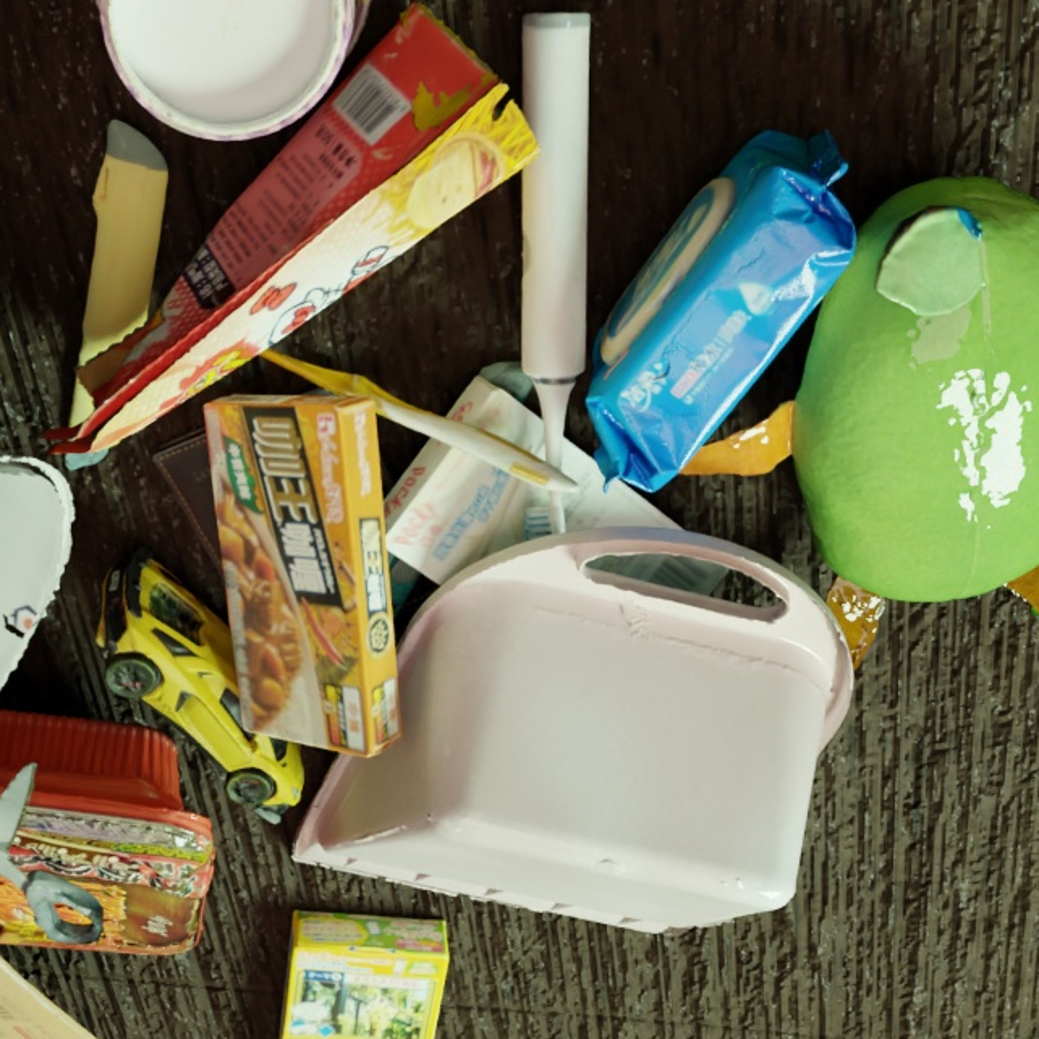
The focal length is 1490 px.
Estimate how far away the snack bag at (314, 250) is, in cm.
56.5
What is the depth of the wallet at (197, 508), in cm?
69.1
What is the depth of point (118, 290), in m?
0.629
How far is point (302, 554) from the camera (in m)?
0.630
